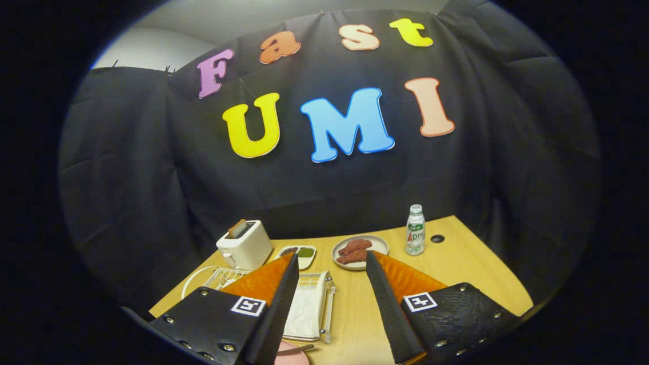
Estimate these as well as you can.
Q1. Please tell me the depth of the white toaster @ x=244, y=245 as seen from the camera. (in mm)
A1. about 560 millimeters

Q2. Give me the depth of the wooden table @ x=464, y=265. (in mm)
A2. about 368 millimeters

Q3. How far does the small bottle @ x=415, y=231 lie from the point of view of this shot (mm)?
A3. about 476 millimeters

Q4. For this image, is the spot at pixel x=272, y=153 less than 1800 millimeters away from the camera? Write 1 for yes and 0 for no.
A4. 1

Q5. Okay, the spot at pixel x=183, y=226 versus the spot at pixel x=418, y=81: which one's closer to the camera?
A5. the spot at pixel x=418, y=81

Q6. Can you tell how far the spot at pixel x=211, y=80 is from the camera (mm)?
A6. about 718 millimeters

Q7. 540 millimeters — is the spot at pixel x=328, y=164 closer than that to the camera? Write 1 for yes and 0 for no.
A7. 0

